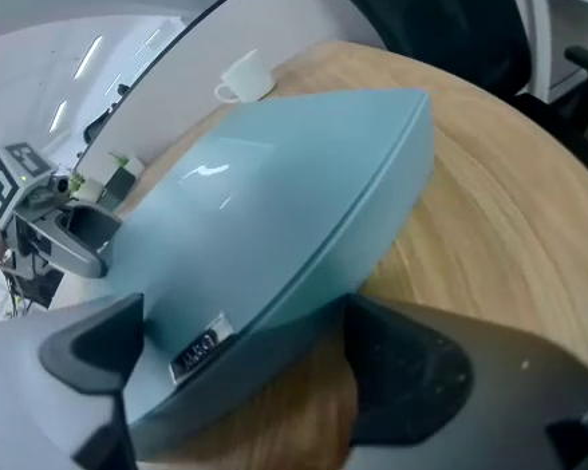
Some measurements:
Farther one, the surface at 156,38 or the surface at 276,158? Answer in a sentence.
It would be the surface at 156,38.
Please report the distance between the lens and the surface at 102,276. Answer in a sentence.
It's about 145 mm away.
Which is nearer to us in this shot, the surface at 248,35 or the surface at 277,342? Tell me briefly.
The surface at 277,342, it seems.
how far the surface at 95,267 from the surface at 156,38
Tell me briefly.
roughly 5647 mm
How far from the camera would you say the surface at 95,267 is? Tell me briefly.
Looks like 137 mm.
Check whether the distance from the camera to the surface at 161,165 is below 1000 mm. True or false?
True
